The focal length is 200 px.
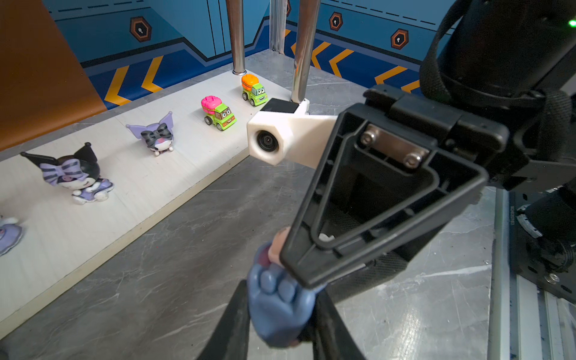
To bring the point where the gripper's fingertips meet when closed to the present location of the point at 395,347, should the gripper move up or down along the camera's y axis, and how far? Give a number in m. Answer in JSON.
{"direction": "down", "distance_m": 0.120}

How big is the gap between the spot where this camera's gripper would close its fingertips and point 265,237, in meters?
0.189

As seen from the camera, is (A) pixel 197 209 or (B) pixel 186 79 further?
(B) pixel 186 79

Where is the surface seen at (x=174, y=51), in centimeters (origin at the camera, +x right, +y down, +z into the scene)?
(-27.6, -30.2, 52.3)

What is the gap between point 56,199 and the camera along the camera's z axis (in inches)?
8.67

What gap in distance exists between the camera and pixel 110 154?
26.6 cm

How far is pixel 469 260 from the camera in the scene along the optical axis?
28.1 cm

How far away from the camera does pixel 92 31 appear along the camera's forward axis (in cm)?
39.0

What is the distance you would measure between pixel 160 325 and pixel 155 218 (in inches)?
4.11

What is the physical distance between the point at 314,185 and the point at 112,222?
228 mm

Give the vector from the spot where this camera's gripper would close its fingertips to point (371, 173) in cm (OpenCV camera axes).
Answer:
(4.6, -5.2, 0.6)

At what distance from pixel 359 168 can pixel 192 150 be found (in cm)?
24.4

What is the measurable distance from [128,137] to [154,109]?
71mm

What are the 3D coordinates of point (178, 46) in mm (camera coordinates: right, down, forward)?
(-266, -316, 524)

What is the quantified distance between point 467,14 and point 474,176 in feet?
0.321

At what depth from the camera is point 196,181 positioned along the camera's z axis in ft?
0.819

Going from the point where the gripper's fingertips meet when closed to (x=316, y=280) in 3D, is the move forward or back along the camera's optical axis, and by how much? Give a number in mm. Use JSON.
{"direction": "back", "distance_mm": 26}

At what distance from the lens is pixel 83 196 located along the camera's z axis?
0.213 metres

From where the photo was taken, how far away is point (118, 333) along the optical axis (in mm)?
205

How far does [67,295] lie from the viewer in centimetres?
22.1

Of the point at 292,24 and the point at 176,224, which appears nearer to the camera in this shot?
the point at 176,224

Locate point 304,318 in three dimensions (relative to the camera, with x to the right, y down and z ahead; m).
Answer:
(0.008, 0.047, 0.072)

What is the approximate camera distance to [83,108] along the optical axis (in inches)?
16.99

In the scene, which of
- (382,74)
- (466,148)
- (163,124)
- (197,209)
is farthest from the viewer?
(382,74)

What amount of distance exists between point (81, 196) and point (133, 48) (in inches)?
15.46

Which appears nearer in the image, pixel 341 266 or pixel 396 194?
pixel 341 266

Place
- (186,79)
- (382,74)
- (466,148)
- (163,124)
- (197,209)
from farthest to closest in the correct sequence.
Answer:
1. (382,74)
2. (186,79)
3. (197,209)
4. (163,124)
5. (466,148)
